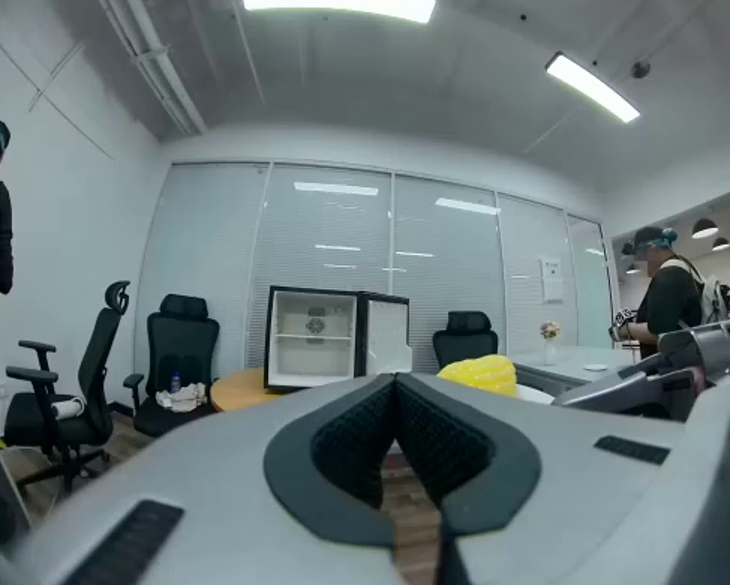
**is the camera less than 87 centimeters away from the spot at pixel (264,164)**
no

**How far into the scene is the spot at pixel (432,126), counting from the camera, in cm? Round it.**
The camera is 196 centimeters from the spot at pixel (432,126).

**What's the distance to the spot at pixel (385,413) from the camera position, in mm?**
Somewhere near 102 millimeters.

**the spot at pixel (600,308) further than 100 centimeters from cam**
yes

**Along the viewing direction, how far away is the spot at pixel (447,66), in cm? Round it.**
Approximately 166 centimeters.

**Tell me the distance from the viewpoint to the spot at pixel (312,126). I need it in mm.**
Estimated at 1841 millimeters.

